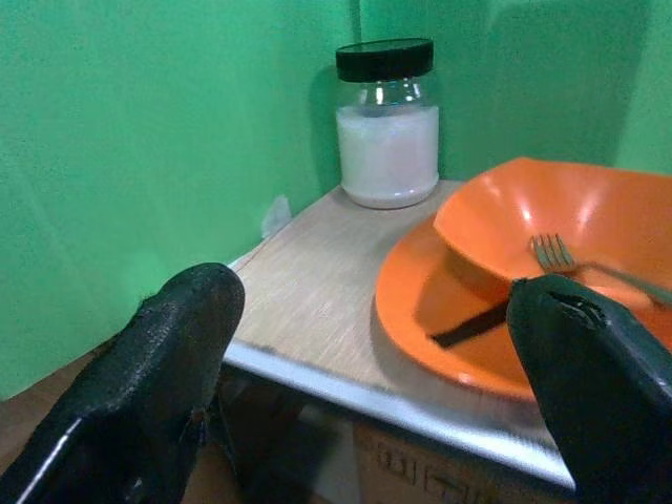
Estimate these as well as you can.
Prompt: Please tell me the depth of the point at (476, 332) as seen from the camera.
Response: About 27.3 centimetres.

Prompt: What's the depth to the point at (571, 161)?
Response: About 42.5 centimetres.

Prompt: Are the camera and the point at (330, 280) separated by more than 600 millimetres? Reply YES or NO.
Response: NO.

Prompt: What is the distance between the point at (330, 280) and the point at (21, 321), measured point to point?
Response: About 20.9 centimetres.

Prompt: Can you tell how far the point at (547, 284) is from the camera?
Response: About 8.8 centimetres.

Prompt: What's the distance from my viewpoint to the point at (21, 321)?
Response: About 26.2 centimetres.

